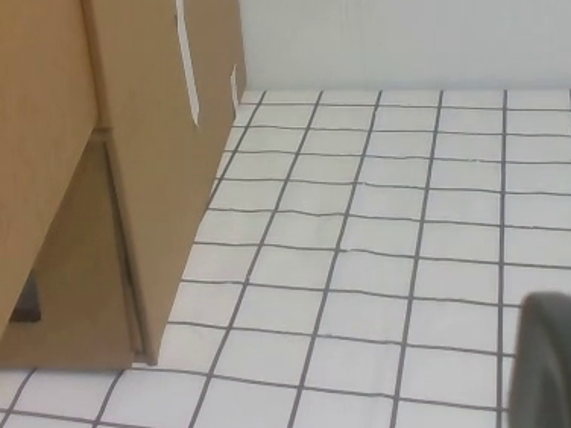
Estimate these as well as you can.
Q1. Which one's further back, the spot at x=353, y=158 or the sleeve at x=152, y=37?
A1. the spot at x=353, y=158

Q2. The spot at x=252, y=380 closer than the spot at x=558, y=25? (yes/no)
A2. yes

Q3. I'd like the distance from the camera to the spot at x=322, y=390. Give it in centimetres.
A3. 46 cm

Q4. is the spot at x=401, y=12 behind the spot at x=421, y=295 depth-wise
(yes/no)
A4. yes

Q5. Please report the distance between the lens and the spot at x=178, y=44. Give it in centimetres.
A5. 52 cm

